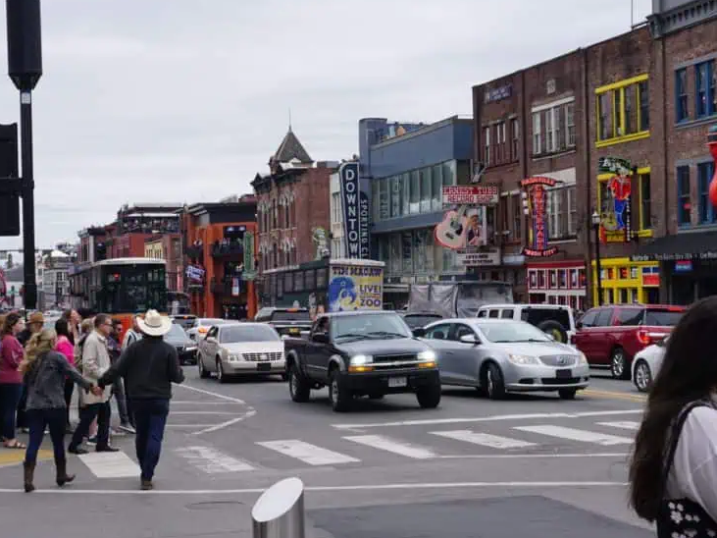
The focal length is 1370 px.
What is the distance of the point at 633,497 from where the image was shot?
4.18 meters

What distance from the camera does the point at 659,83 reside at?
1901 inches

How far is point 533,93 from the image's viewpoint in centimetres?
5770

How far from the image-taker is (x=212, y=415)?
80.8 feet

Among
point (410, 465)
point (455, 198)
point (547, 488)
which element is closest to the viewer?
point (547, 488)

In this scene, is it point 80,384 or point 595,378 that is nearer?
point 80,384

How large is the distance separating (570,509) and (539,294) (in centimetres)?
4469

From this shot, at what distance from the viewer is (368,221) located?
74.0m

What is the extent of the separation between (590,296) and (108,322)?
1392 inches

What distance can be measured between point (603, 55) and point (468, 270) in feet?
46.1

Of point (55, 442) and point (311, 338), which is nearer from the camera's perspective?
point (55, 442)

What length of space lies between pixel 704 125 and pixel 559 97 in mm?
10661

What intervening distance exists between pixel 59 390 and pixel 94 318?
568 cm

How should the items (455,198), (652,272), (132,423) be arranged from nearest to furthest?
(132,423) < (652,272) < (455,198)

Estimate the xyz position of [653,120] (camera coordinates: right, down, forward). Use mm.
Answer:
(10308, -5193, 48341)

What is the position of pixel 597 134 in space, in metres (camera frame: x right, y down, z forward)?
(9.07, -5.11, 52.35)

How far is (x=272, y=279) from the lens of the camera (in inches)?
2381

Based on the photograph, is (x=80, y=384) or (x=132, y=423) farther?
(x=132, y=423)

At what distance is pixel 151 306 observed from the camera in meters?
47.3

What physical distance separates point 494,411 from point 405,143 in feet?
156

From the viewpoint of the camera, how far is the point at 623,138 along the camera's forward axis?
5041 cm

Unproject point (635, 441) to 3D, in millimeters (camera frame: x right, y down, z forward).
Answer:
(860, 536, 4295)

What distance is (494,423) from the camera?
68.9 feet
